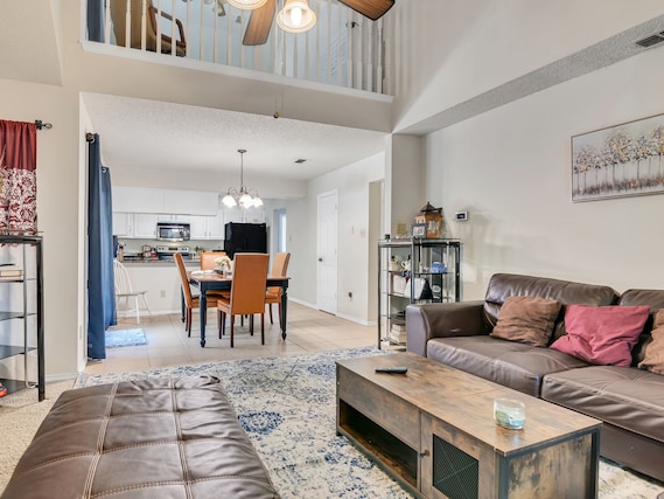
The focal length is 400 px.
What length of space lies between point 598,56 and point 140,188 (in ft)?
21.2

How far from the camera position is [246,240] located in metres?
7.87

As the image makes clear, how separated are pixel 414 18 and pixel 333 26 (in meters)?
2.10

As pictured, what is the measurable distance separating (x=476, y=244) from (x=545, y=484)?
280cm

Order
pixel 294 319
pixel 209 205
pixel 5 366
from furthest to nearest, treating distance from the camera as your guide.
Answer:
1. pixel 209 205
2. pixel 294 319
3. pixel 5 366

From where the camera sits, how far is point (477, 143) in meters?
3.97

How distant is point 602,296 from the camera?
276 centimetres

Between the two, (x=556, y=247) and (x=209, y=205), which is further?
(x=209, y=205)

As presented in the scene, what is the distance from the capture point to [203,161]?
5.81 meters

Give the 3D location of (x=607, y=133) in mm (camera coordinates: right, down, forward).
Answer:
(1953, -821, 2923)

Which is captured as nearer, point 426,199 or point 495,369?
point 495,369

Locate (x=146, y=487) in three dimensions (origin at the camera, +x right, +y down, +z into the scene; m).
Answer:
(-0.49, 0.63, 1.04)

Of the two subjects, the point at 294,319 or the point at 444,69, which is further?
the point at 294,319

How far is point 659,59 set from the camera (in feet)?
8.73

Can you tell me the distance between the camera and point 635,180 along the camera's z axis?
9.15ft

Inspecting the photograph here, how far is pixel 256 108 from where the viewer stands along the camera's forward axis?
3829mm

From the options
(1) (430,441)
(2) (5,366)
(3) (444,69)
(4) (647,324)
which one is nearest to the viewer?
(1) (430,441)

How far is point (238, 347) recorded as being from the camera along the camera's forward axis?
428 cm

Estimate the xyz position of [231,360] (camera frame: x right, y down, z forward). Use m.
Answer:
(-0.96, 1.05, 3.76)

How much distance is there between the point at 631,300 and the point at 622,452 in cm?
106

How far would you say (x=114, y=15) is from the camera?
3.53 m

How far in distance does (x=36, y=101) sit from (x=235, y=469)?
333cm

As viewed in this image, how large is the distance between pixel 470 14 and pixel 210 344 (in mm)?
4127
